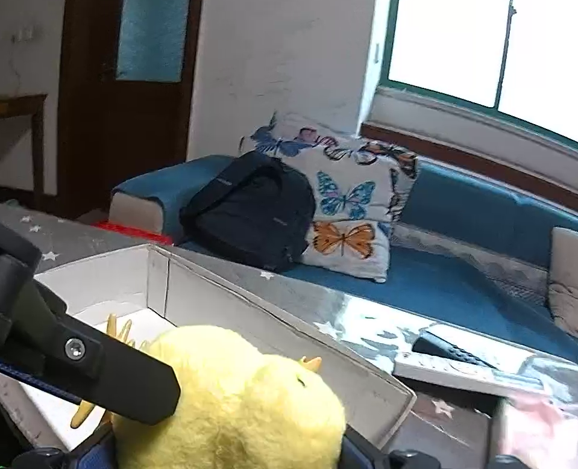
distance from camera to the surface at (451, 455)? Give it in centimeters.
31.0cm
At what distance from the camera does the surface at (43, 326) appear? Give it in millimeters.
94mm
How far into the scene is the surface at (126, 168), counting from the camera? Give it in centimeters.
233.7cm
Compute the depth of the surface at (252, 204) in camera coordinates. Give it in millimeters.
1371mm
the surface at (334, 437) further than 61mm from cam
yes
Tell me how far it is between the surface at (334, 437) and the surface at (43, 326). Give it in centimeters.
8.3cm
